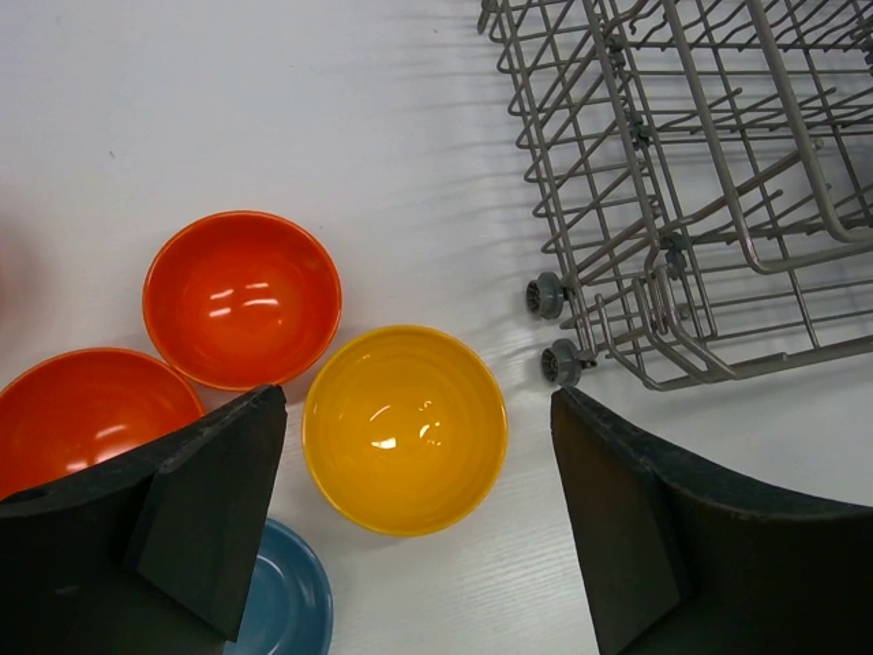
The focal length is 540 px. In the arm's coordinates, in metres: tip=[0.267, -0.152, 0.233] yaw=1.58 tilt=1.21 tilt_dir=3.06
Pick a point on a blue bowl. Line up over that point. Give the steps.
Blue bowl: at (288, 601)
Going straight down, the gripper lands at: (361, 453)
Offset right in the image ≈ -0.039 m
Offset up in the image ≈ -0.085 m
Image right, in the arm's axes = (cos(yaw), sin(yaw)) = (cos(1.58), sin(1.58)) = (-0.009, 1.000)
Image up, in the arm's axes = (-sin(yaw), cos(yaw)) = (-1.000, -0.009)
Move = offset right × image right + offset up × image up = -0.039 × (-0.009, 1.000) + (-0.085) × (-1.000, -0.009) = (0.085, -0.038) m
Goal = tip + move = (0.267, -0.152) + (0.085, -0.038) = (0.352, -0.190) m
Distance to move = √(0.085² + (-0.038)²) = 0.093 m
Lined up already (within 0.02 m)? 0.093 ≥ 0.02, so no
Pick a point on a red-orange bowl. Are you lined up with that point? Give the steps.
Red-orange bowl: at (243, 299)
Going straight down, the gripper lands at: (361, 453)
Offset right in the image ≈ -0.078 m
Offset up in the image ≈ 0.094 m
Image right, in the arm's axes = (cos(yaw), sin(yaw)) = (cos(1.58), sin(1.58)) = (-0.009, 1.000)
Image up, in the arm's axes = (-sin(yaw), cos(yaw)) = (-1.000, -0.009)
Move = offset right × image right + offset up × image up = -0.078 × (-0.009, 1.000) + 0.094 × (-1.000, -0.009) = (-0.093, -0.079) m
Goal = tip + move = (0.267, -0.152) + (-0.093, -0.079) = (0.174, -0.231) m
Distance to move = √((-0.093)² + (-0.079)²) = 0.122 m
Lined up (within 0.02 m)? 0.122 ≥ 0.02, so no
